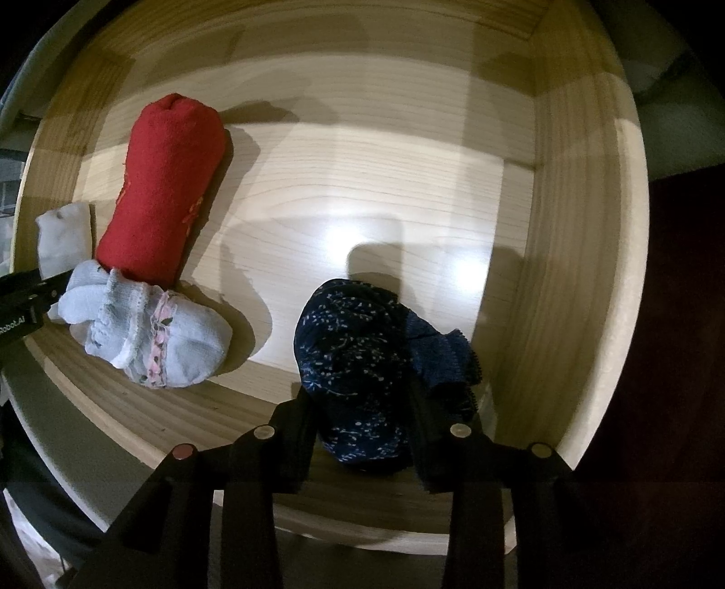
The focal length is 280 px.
The camera sees the spot at (301, 456) at a depth of 73 mm.
From the lens, the spot at (324, 144) is about 126 mm away.
The depth at the spot at (411, 109) is 118 mm.
Measured from the camera, the spot at (369, 118) is 121 mm away.
The z-distance from the camera to the spot at (292, 445) is 75 mm.
The straight-line distance between the spot at (301, 456) and the spot at (411, 109) is 160 mm.
